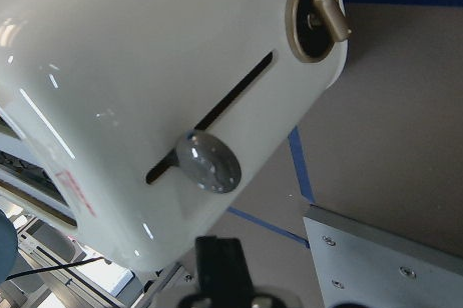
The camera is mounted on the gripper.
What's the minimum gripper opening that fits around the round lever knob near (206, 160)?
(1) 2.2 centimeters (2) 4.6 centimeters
1

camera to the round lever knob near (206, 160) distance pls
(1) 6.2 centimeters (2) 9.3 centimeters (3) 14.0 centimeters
3

